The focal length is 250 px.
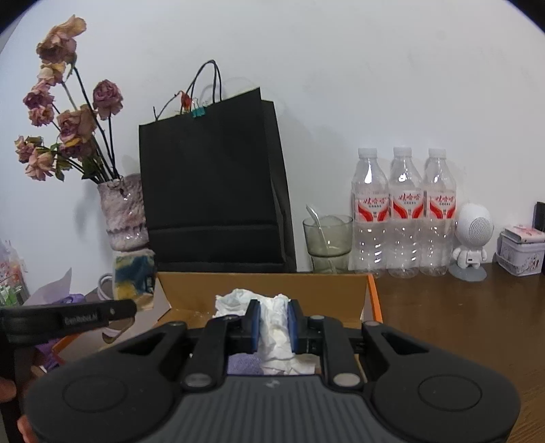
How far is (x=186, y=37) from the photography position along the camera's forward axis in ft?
1.318

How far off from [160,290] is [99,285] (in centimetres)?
21.8

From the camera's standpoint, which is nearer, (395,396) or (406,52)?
(395,396)

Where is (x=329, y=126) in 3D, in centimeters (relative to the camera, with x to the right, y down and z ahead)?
(10.1, -21.5, 41.5)

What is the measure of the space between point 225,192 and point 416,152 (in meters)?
0.347

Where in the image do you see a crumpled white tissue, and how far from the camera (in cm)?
[275, 332], 12.1 cm

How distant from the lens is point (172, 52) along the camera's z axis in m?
0.421

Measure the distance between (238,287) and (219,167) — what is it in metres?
0.185

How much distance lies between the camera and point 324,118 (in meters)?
0.412

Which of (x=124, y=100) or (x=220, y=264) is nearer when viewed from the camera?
(x=220, y=264)

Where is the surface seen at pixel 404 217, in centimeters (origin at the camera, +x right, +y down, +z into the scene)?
(21.7, -4.6, 38.0)

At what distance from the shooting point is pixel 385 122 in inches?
15.15

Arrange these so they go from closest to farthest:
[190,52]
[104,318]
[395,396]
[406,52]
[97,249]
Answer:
[395,396] < [104,318] < [406,52] < [190,52] < [97,249]

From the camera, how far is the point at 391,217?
391mm

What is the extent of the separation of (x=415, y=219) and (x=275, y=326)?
13.99 inches

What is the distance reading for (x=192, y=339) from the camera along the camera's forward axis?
86 millimetres

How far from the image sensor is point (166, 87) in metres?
0.456

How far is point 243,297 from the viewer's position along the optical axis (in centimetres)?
14.2
